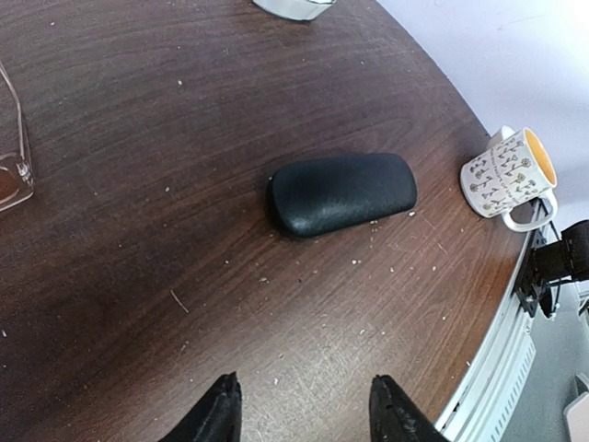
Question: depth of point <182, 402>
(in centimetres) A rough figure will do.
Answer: 17

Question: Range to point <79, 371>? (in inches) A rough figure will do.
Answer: 6

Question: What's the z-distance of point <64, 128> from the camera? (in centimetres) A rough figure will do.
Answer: 19

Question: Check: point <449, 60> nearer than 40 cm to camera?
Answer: No

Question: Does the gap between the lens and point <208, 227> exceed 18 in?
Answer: No

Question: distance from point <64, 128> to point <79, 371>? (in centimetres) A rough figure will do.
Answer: 18

